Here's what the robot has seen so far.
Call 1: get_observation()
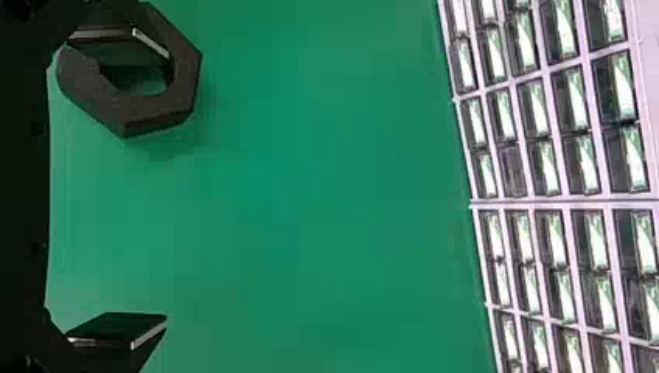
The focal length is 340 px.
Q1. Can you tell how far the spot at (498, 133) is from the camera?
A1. ~18.4 inches

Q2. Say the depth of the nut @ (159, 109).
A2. ~10.1 inches

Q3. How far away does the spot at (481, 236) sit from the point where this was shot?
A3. ~20.2 inches

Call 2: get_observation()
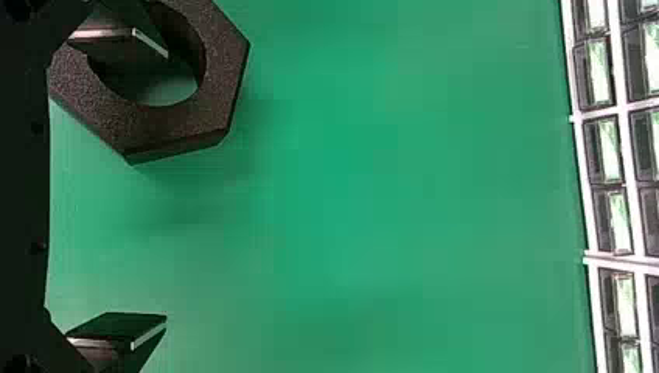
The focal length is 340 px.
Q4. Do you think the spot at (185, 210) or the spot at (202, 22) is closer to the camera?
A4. the spot at (202, 22)

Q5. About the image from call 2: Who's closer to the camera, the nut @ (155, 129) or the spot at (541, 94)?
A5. the nut @ (155, 129)

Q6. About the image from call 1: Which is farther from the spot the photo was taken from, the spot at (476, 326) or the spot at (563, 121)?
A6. the spot at (476, 326)

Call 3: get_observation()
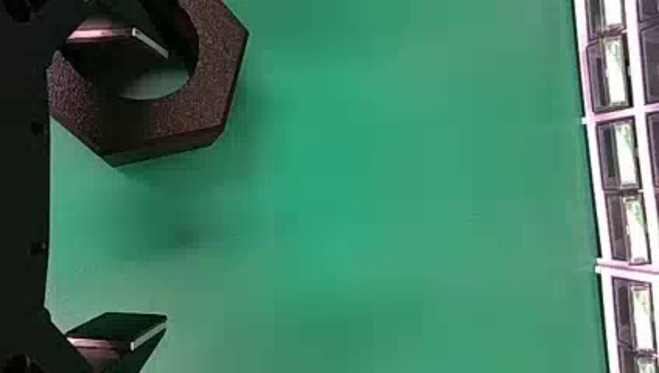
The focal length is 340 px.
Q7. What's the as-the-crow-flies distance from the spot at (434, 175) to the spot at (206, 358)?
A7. ~8.5 inches

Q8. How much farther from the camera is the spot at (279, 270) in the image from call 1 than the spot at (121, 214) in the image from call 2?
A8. 5.9 inches

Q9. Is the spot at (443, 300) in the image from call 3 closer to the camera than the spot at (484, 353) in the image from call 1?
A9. yep

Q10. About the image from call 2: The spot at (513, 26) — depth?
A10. ~13.9 inches

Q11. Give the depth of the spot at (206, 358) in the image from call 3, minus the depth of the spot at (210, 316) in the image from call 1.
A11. -4.4 inches

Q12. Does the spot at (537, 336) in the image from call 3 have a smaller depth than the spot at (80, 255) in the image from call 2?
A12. nope

